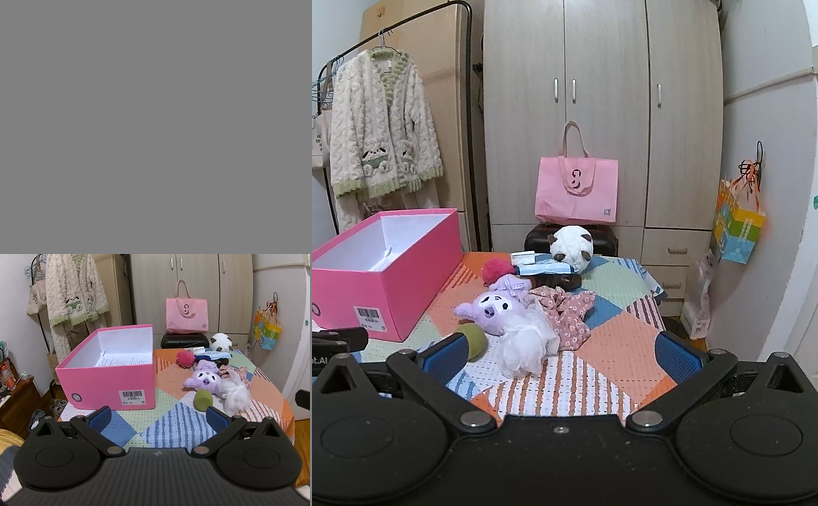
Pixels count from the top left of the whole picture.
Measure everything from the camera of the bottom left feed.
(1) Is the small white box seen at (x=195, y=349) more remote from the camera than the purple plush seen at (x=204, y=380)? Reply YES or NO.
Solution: YES.
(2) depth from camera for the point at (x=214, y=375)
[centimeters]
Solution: 33.6
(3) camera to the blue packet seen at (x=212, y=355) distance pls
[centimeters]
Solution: 38.2
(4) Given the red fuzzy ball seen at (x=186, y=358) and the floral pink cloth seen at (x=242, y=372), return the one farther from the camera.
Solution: red fuzzy ball
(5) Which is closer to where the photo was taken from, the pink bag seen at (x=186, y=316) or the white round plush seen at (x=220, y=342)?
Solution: white round plush
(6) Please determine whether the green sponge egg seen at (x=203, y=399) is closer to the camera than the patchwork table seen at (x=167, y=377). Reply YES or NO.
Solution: YES.
